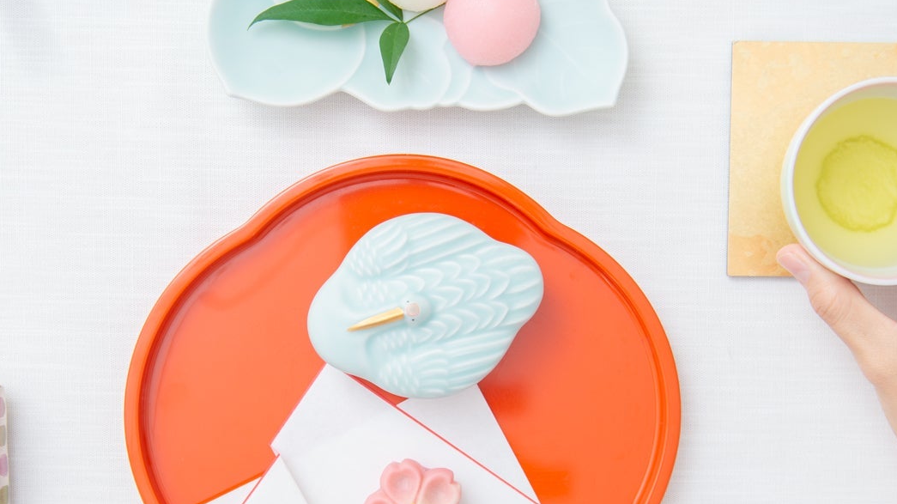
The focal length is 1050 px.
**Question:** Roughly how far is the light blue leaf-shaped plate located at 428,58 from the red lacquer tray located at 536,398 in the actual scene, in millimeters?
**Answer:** Looks like 156 mm.

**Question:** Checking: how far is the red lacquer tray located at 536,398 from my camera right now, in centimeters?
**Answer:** The red lacquer tray located at 536,398 sits about 46.2 cm away.

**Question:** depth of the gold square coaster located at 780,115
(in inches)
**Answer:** 18.3 in from the camera.

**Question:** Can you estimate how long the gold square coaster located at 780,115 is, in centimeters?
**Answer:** Probably 11.9 cm.

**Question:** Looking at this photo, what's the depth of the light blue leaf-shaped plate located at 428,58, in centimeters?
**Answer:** That's 45.1 cm.

